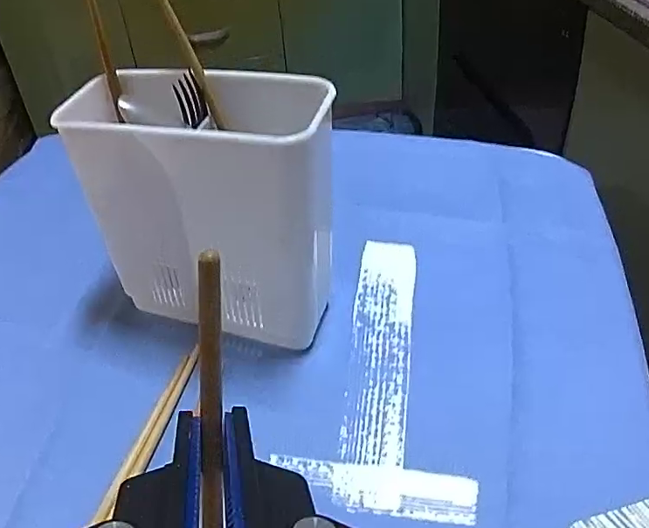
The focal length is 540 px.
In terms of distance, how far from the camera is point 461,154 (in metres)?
0.492

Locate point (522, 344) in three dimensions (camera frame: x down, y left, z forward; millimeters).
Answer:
(50, -134, 339)

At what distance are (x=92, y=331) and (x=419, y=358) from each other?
22.3cm

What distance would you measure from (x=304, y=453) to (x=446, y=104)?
4.543ft

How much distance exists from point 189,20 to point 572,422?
60.94 inches

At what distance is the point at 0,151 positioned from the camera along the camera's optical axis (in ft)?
4.441

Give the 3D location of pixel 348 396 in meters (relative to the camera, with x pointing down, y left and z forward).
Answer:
(0.078, -0.015, 0.314)

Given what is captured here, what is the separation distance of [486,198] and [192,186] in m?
0.280

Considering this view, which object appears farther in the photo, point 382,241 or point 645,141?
point 645,141

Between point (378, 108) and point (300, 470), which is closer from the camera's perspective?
point (300, 470)

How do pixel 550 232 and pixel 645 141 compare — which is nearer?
pixel 550 232

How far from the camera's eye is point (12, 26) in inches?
52.03

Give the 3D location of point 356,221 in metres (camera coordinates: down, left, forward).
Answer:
(-0.033, -0.026, 0.426)

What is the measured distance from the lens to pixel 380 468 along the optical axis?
28.2cm

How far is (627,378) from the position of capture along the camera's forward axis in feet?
1.042

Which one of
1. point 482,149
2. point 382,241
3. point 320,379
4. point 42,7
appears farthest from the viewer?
point 42,7

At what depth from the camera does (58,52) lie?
1435 millimetres

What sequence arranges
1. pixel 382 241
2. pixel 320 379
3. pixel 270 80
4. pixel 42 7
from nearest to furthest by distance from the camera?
pixel 270 80 < pixel 320 379 < pixel 382 241 < pixel 42 7

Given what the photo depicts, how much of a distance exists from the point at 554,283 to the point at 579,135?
0.655 metres

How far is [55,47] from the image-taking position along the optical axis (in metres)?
1.419

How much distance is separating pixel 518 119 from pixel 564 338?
0.896 metres

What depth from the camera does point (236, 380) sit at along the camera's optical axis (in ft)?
1.057

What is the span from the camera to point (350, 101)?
6.014 ft
